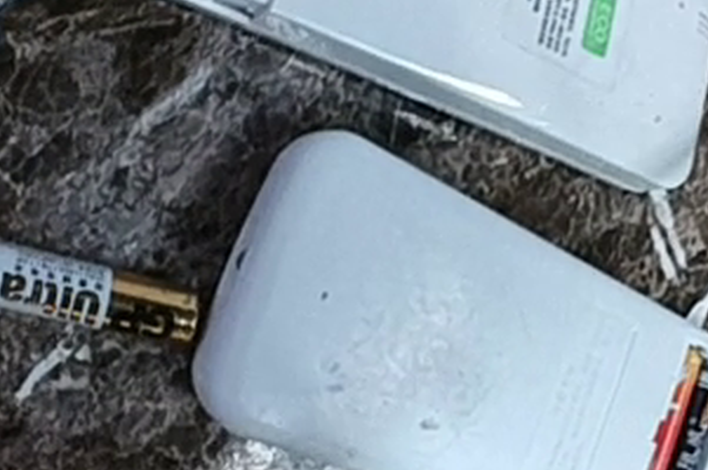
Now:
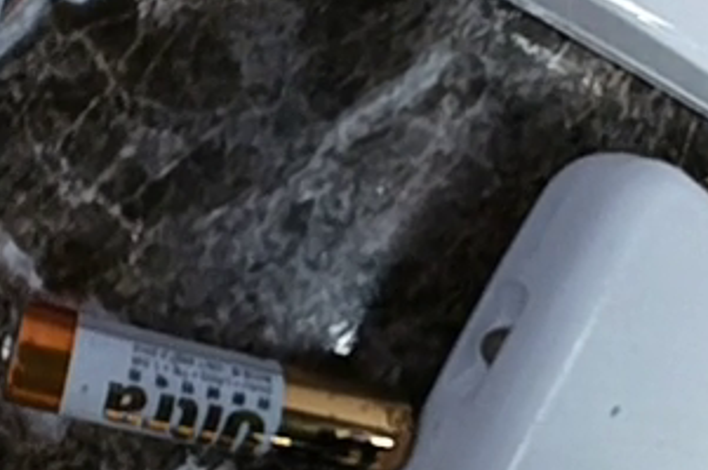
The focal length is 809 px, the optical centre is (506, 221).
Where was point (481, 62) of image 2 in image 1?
[233, 71]
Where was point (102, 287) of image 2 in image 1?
[0, 226]
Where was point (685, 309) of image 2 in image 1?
[376, 214]
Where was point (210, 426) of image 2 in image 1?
[65, 303]
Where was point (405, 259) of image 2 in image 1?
[193, 203]
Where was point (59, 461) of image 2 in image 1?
out of view
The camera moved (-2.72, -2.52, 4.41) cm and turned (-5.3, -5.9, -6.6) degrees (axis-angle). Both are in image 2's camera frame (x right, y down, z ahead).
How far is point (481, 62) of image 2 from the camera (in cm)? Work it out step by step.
Same point in image 1: (233, 71)
Lens distortion: too large to triangulate
Depth by eye ≈ 9.2 cm
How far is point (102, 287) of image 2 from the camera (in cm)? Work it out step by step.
Same point in image 1: (0, 226)
Lens distortion: too large to triangulate
Depth by eye ≈ 7.5 cm
